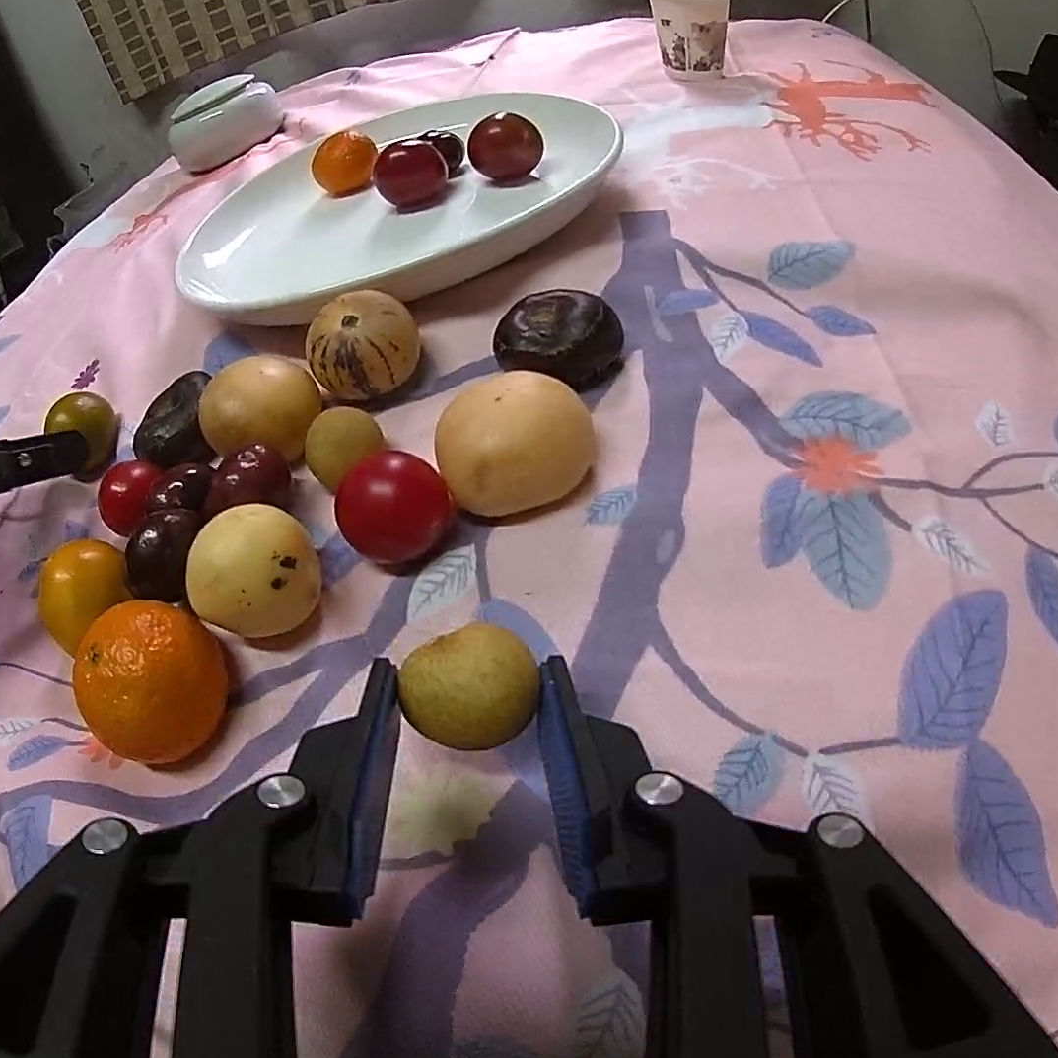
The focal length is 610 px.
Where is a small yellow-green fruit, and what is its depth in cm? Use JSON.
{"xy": [468, 688], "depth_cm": 10.6}
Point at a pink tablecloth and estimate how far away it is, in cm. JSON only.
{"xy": [826, 294], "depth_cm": 19.4}
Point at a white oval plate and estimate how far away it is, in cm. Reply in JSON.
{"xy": [284, 264], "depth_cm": 30.8}
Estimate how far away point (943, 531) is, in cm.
12.7
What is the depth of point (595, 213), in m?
0.26
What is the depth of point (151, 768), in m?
0.15
